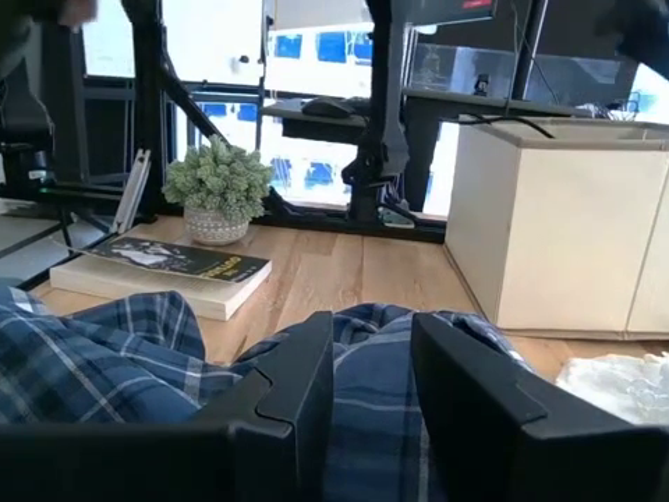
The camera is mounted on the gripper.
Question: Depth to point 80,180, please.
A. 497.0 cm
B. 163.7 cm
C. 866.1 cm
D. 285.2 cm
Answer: D

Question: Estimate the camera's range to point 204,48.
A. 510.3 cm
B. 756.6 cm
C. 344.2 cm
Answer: C

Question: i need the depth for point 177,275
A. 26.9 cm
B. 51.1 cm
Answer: B

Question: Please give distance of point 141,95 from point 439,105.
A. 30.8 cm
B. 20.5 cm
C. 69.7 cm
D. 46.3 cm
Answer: C

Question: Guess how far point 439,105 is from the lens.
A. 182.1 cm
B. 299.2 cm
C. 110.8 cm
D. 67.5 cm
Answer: C

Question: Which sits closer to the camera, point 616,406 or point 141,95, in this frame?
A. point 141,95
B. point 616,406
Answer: B

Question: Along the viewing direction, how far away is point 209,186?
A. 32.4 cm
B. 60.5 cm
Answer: B

